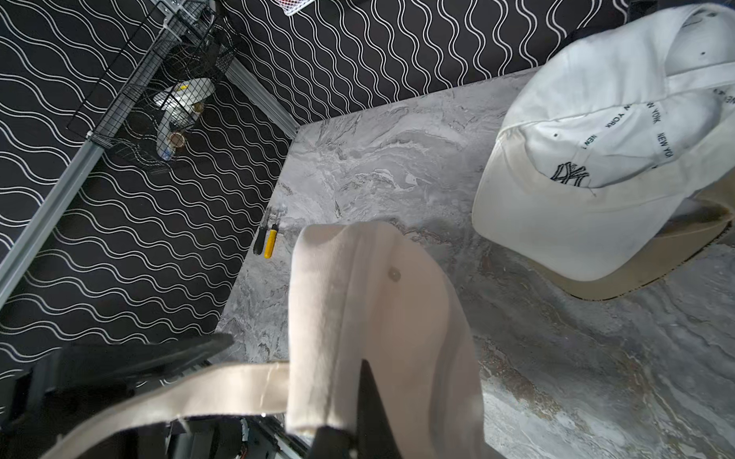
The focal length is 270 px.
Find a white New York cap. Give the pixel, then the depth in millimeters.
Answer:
(604, 157), 306 millimeters

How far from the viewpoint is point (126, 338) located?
0.58 metres

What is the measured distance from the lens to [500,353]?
36.6 cm

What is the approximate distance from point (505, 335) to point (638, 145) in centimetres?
25.1

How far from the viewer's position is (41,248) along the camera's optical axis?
18.52 inches

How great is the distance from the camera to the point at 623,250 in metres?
0.29

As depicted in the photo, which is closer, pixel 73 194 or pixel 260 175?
pixel 73 194

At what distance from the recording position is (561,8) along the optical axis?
1.448ft

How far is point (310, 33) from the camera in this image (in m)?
0.61

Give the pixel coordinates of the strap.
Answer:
(252,389)

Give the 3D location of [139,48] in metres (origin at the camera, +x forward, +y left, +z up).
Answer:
(0.571, 0.518, 0.383)

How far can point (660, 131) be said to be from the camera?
0.28m

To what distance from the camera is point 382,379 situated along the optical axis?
109 millimetres

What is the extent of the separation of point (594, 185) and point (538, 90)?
0.398ft

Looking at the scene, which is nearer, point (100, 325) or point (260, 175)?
point (100, 325)

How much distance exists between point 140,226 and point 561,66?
80.6cm

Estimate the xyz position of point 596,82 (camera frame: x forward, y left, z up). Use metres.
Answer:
(0.268, -0.223, 0.134)

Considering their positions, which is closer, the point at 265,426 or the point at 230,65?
the point at 265,426

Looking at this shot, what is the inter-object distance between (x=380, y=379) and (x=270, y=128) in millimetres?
918
